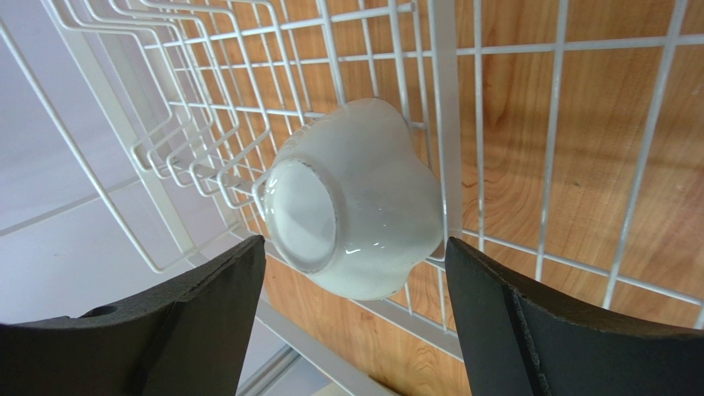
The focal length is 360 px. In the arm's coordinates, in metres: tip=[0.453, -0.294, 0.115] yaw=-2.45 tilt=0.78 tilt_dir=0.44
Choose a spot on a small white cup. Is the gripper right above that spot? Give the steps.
Small white cup: at (353, 204)
Where the gripper would land: (355, 246)
Offset right in the picture ≈ -0.003 m
Offset up in the picture ≈ 0.020 m
Picture right, in the arm's axes = (cos(yaw), sin(yaw)) = (cos(-2.45), sin(-2.45)) = (-0.770, -0.638)
Picture up, in the arm's axes = (-sin(yaw), cos(yaw)) = (0.638, -0.770)
Move = offset right × picture right + offset up × picture up = -0.003 × (-0.770, -0.638) + 0.020 × (0.638, -0.770) = (0.015, -0.013) m
New position = tip + move = (0.453, -0.294) + (0.015, -0.013) = (0.468, -0.307) m
Length of the move = √(0.015² + (-0.013)²) = 0.01985 m
Lined up (within 0.02 m)? 0.01985 < 0.02, so yes
